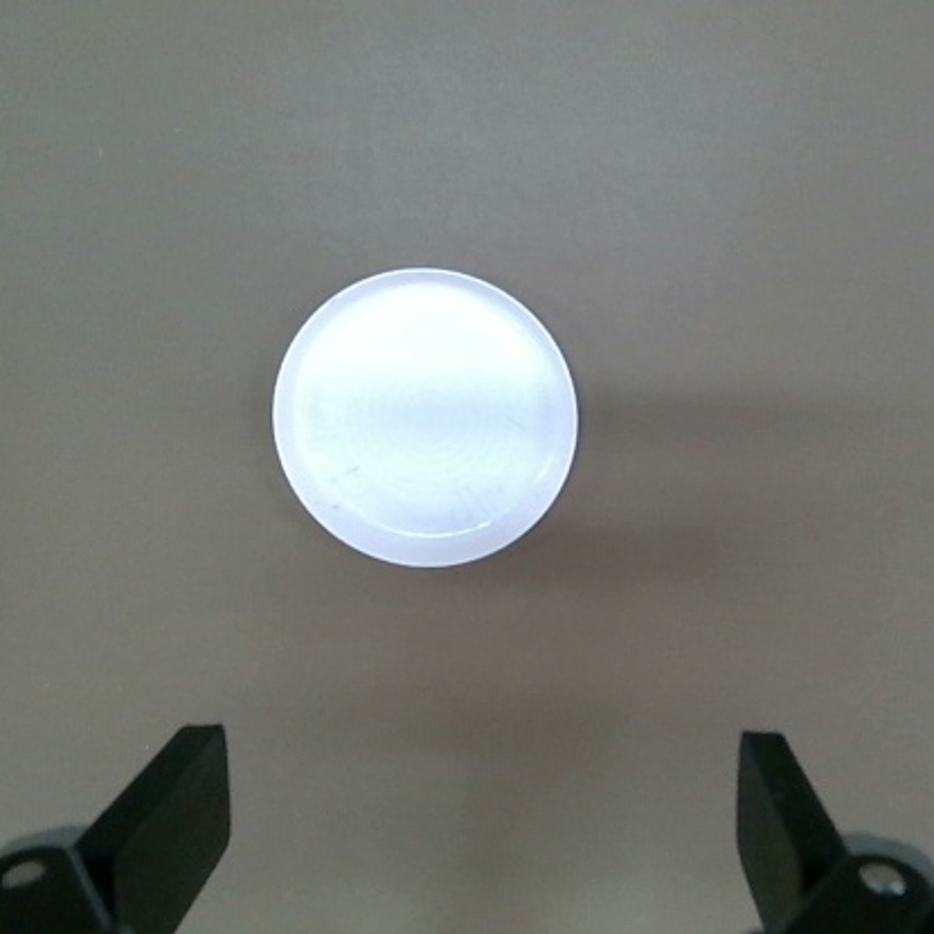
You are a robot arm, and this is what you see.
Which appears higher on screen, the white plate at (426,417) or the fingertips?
the white plate at (426,417)
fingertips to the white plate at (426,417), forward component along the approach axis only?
15.1 inches
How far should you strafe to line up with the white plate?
2.4 inches to the left
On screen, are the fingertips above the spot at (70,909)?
yes
